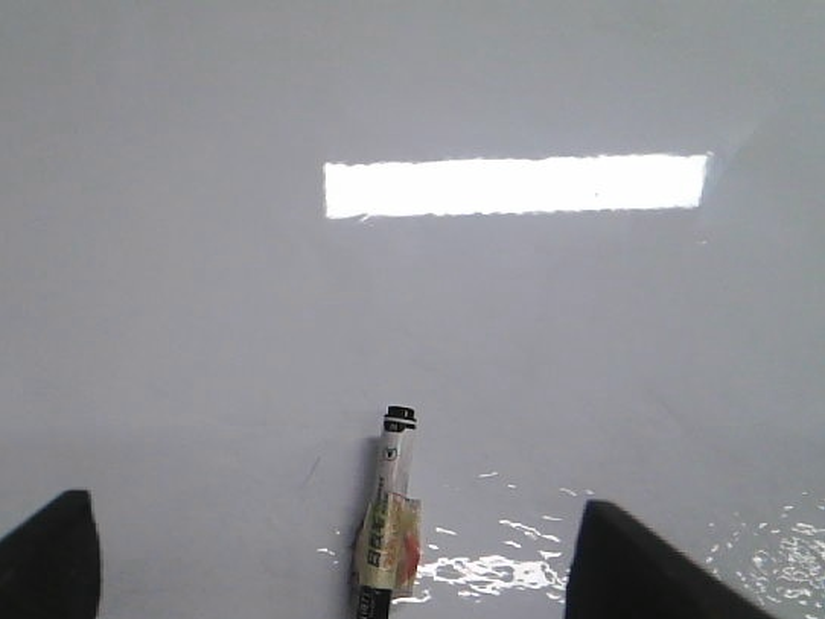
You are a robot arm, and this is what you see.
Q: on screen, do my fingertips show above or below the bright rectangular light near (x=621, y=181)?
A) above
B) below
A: B
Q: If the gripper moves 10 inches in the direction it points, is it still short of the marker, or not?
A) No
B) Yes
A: A
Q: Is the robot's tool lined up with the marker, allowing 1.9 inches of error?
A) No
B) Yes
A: A
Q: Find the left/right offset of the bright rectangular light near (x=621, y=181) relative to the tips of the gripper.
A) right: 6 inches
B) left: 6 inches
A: A
